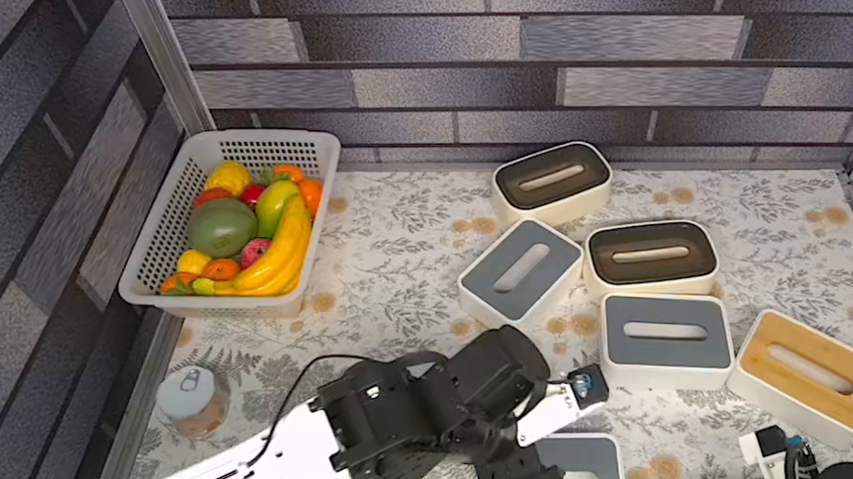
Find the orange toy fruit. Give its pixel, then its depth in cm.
(310, 190), 111.2 cm
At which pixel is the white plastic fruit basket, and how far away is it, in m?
(231, 225), 1.041 m
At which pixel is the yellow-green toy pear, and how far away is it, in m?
(273, 197), 1.076 m
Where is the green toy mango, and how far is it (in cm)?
(222, 227), 103.0 cm
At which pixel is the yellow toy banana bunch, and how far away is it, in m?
(275, 273), 0.976 m
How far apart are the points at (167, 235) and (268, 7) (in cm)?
38.6
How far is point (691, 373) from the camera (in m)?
0.914
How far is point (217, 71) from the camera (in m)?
1.120
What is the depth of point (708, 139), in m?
1.245
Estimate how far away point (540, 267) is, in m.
1.036
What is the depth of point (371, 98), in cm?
116.7
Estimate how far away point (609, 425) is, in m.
0.924
